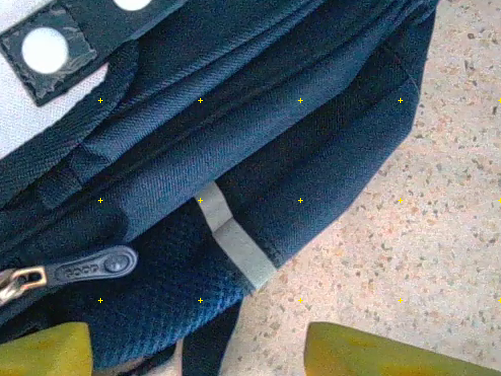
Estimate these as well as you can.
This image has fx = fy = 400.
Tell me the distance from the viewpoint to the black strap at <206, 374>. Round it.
The camera is 18 cm from the black strap at <206, 374>.
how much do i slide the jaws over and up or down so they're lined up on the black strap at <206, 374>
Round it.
Move 0 cm right and 8 cm down to align with the black strap at <206, 374>.
